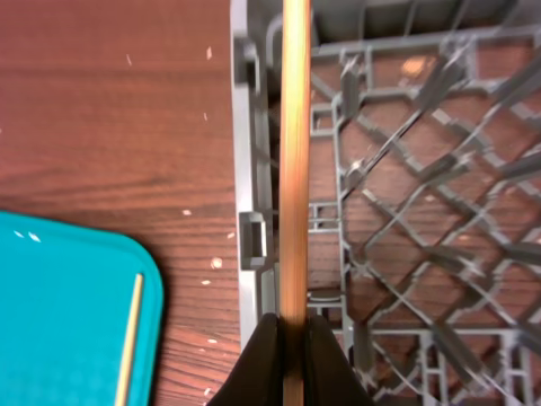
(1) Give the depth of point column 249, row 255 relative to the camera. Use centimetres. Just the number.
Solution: 18.4
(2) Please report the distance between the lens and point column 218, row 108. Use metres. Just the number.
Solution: 0.300
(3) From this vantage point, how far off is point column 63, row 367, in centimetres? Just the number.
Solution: 31.5
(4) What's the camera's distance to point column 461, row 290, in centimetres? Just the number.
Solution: 24.5
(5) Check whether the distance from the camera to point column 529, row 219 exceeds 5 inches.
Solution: yes
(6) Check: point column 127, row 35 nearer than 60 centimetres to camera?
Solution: yes
